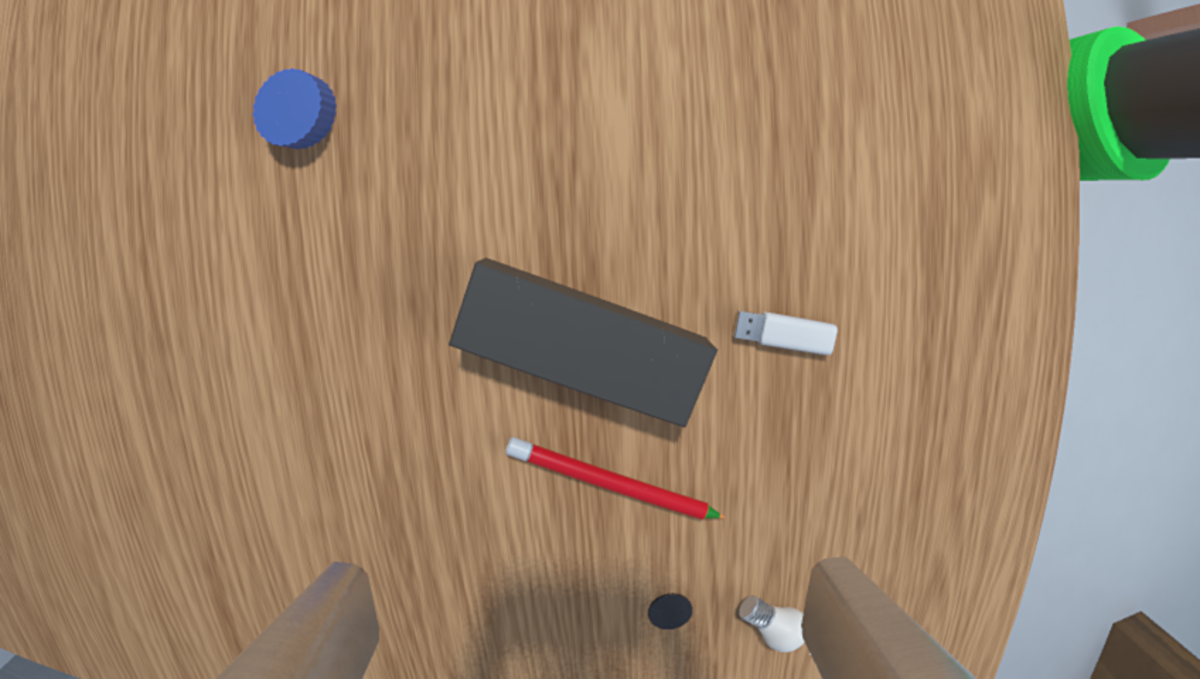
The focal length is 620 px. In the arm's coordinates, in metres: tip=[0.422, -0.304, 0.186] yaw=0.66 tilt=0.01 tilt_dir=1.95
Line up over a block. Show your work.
Block: pixel (582, 343)
Going straight down, the gripper lands at: (586, 363)
Gap right in the image ~ -0.002 m
Gap up in the image ~ 0.008 m
Image right, in the arm's axes = (cos(yaw), sin(yaw)) = (cos(0.66), sin(0.66)) = (0.790, 0.613)
Image up, in the arm's axes = (-sin(yaw), cos(yaw)) = (-0.613, 0.790)
Move = gap right * image right + gap up * image up = -0.002 * (0.790, 0.613) + 0.008 * (-0.613, 0.790) = (-0.006, 0.005) m
Target = tip + move = (0.422, -0.304) + (-0.006, 0.005) = (0.416, -0.299) m
Distance to move = sqrt((-0.006)**2 + 0.005**2) = 0.008 m
Already lined up (within 0.02 m)? 0.008 < 0.02, so yes
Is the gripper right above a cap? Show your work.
Cap: pixel (295, 109)
Going straight down, the gripper lands at: (586, 363)
Gap right in the image ~ -0.126 m
Gap up in the image ~ 0.110 m
Image right, in the arm's axes = (cos(yaw), sin(yaw)) = (cos(0.66), sin(0.66)) = (0.790, 0.613)
Image up, in the arm's axes = (-sin(yaw), cos(yaw)) = (-0.613, 0.790)
Move = gap right * image right + gap up * image up = -0.126 * (0.790, 0.613) + 0.110 * (-0.613, 0.790) = (-0.167, 0.010) m
Target = tip + move = (0.422, -0.304) + (-0.167, 0.010) = (0.255, -0.294) m
Distance to move = sqrt((-0.167)**2 + 0.010**2) = 0.167 m
Lined up (within 0.02 m)? 0.167 >= 0.02, so no
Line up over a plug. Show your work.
Plug: pixel (786, 331)
Going straight down, the gripper lands at: (586, 363)
Gap right in the image ~ 0.089 m
Gap up in the image ~ 0.008 m
Image right, in the arm's axes = (cos(yaw), sin(yaw)) = (cos(0.66), sin(0.66)) = (0.790, 0.613)
Image up, in the arm's axes = (-sin(yaw), cos(yaw)) = (-0.613, 0.790)
Move = gap right * image right + gap up * image up = 0.089 * (0.790, 0.613) + 0.008 * (-0.613, 0.790) = (0.065, 0.061) m
Target = tip + move = (0.422, -0.304) + (0.065, 0.061) = (0.487, -0.243) m
Distance to move = sqrt(0.065**2 + 0.061**2) = 0.089 m
Already lined up (within 0.02 m)? 0.089 >= 0.02, so no
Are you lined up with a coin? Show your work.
Coin: pixel (670, 611)
Going straight down, the gripper lands at: (586, 363)
Gap right in the image ~ 0.043 m
Gap up in the image ~ -0.142 m
Image right, in the arm's axes = (cos(yaw), sin(yaw)) = (cos(0.66), sin(0.66)) = (0.790, 0.613)
Image up, in the arm's axes = (-sin(yaw), cos(yaw)) = (-0.613, 0.790)
Move = gap right * image right + gap up * image up = 0.043 * (0.790, 0.613) + (-0.142) * (-0.613, 0.790) = (0.121, -0.086) m
Target = tip + move = (0.422, -0.304) + (0.121, -0.086) = (0.543, -0.390) m
Distance to move = sqrt(0.121**2 + (-0.086)**2) = 0.148 m
Lined up (within 0.02 m)? 0.148 >= 0.02, so no
